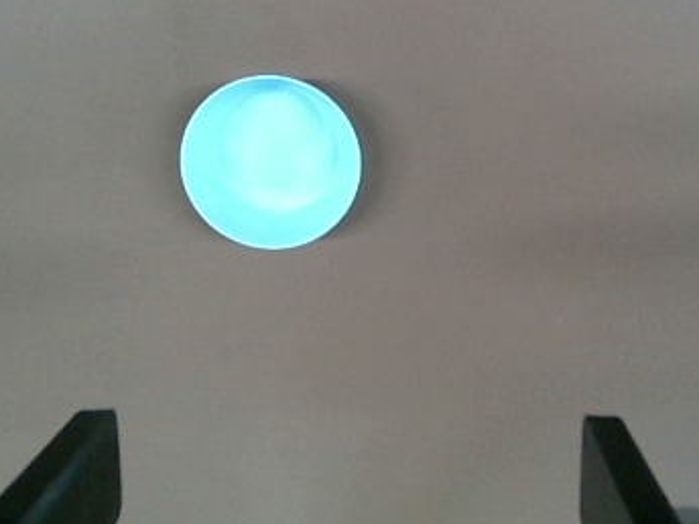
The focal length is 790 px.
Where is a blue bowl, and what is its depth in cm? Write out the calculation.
Pixel: (273, 163)
Edges: (179, 162), (362, 162)
Apparent span = 362 - 179 = 183 px
Real span ~ 12.5 cm
Depth = focal length * real span / apparent span = 790 * 12.5 / 183 = 54.0 cm
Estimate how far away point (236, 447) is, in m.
0.624
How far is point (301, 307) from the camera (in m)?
0.596
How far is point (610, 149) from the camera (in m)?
0.574
